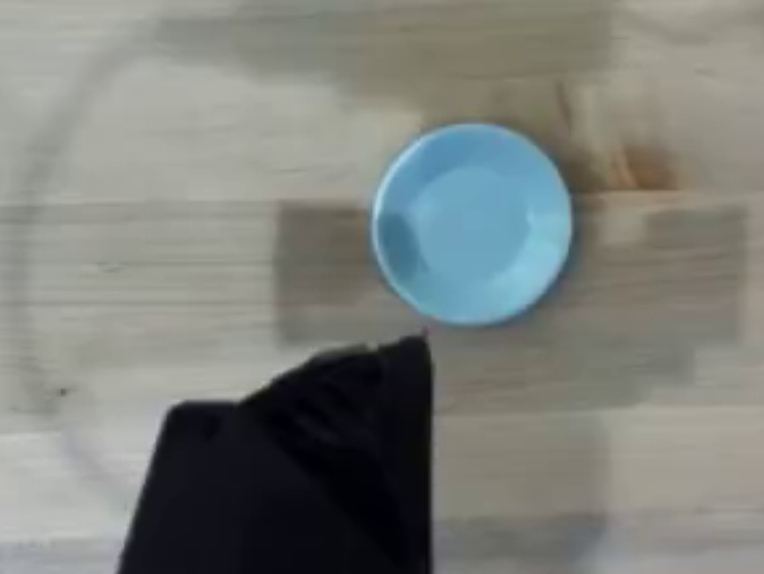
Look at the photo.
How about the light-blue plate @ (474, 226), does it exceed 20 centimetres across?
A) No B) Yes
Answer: A)
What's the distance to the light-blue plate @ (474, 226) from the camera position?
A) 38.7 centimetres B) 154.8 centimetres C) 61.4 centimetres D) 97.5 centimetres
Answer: A)
